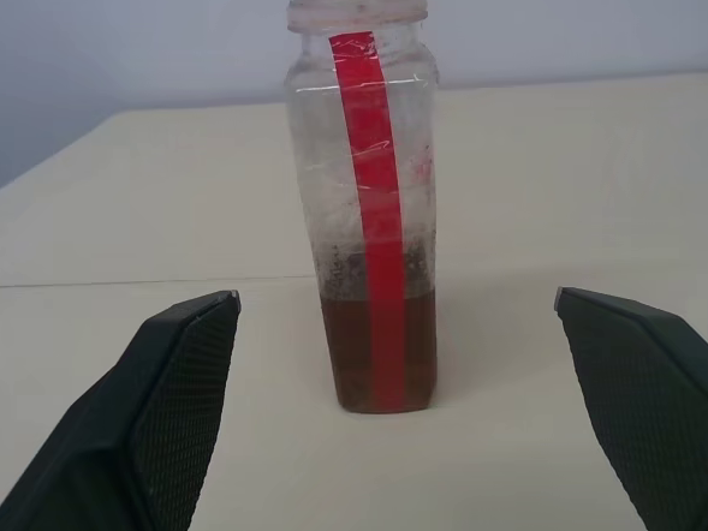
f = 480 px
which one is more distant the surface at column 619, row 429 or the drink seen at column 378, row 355 The drink seen at column 378, row 355.
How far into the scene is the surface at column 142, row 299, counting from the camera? 27.2 cm.
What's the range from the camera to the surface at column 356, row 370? 18.1 cm.
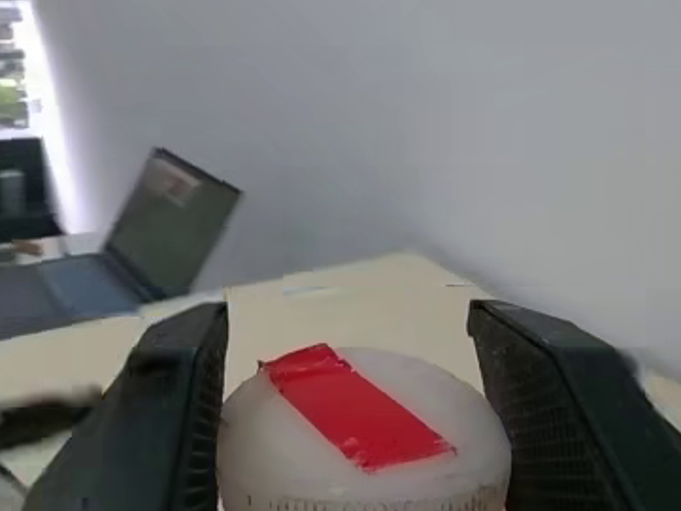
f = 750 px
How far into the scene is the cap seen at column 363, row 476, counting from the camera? 7.6 cm.
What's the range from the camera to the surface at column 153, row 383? 7.4 cm.
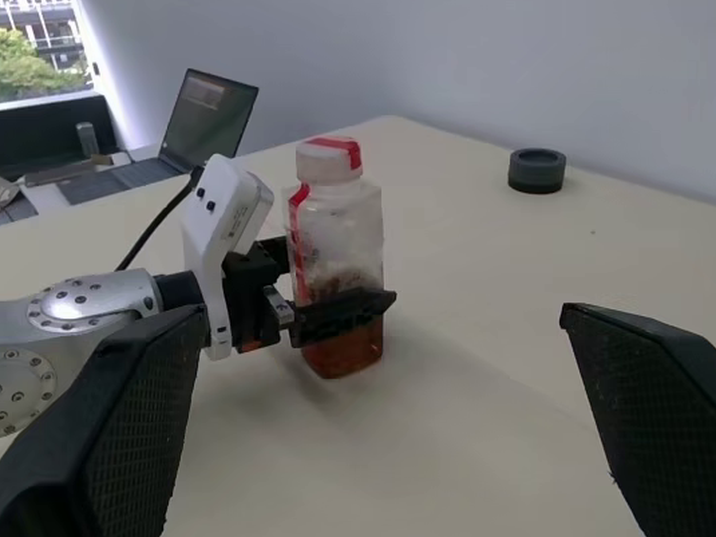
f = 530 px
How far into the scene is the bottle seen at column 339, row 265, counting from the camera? 32.6 cm.
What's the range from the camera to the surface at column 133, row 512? 6.5 cm.
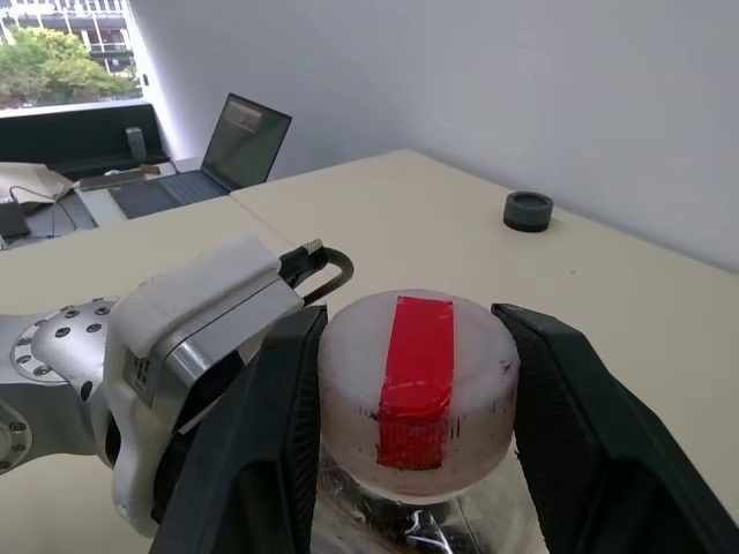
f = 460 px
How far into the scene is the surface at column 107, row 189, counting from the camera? 93.7 cm.
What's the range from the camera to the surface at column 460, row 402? 7.2 cm.
